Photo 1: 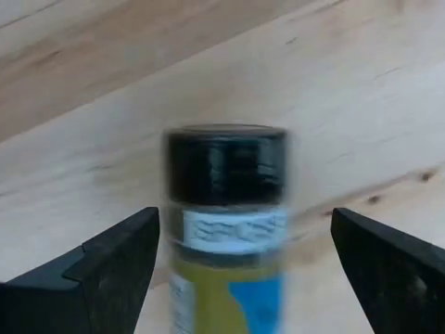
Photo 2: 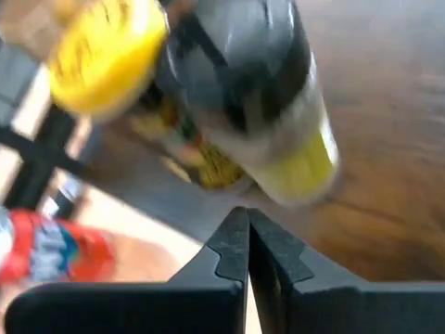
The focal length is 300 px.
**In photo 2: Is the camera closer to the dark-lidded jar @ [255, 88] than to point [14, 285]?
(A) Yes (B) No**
(A) Yes

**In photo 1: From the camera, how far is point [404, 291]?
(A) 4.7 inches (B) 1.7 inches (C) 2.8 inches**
(C) 2.8 inches

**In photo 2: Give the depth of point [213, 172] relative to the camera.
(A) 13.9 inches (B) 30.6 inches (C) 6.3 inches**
(C) 6.3 inches

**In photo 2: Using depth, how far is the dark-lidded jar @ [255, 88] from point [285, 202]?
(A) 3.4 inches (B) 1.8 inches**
(A) 3.4 inches

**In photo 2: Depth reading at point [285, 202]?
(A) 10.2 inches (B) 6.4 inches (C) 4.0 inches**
(B) 6.4 inches

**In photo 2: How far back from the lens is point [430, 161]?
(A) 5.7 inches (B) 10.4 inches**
(A) 5.7 inches

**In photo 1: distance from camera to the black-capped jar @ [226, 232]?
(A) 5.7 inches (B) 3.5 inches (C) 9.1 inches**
(B) 3.5 inches

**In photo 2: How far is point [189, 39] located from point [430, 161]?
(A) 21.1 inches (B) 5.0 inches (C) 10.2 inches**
(B) 5.0 inches

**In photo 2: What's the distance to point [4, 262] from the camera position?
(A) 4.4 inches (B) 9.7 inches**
(B) 9.7 inches

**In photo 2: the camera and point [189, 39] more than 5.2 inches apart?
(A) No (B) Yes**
(A) No

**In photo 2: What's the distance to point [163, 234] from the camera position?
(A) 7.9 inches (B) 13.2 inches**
(B) 13.2 inches

